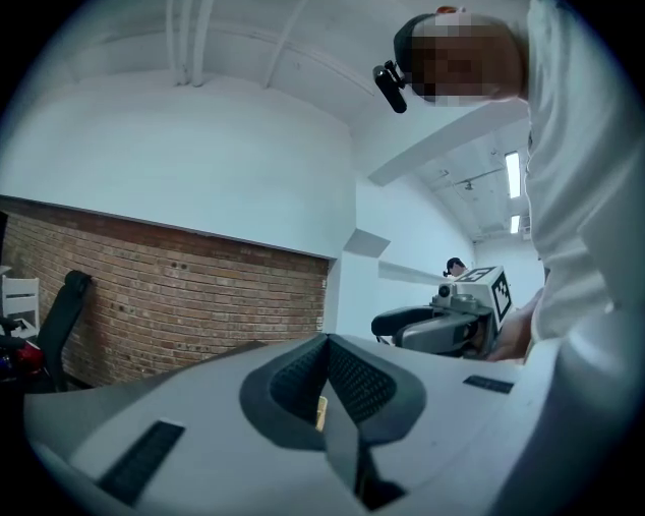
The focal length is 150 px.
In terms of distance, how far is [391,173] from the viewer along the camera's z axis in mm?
1108

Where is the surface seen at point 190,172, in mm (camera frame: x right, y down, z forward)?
(-855, -556, 739)

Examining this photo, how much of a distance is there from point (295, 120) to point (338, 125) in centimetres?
54.8

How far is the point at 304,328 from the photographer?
1153 mm

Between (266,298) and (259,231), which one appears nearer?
(259,231)

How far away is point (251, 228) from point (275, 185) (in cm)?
36.4

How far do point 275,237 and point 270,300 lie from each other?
452mm

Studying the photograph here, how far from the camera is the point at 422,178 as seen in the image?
208.8cm

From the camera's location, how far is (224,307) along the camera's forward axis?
0.894 metres

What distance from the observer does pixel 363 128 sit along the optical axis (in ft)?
4.266

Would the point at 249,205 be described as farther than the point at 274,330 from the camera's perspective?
No

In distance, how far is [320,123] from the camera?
4.278 feet

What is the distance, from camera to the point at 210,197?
2.627 ft

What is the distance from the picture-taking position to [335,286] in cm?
118.5

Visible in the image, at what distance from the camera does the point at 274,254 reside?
1.104 m

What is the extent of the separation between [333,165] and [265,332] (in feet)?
4.974

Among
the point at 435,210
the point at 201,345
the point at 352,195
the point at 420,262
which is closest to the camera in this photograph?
the point at 201,345

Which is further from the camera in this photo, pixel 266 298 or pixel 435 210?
pixel 435 210

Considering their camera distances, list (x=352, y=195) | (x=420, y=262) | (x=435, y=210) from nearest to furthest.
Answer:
(x=352, y=195), (x=420, y=262), (x=435, y=210)

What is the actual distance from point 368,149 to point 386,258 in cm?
105.6

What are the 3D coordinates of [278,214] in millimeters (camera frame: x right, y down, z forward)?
(-304, -301, 1011)

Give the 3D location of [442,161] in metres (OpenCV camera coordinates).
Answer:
(1.725, -1.401, 1.666)

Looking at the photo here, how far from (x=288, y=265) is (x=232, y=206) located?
1.868 ft
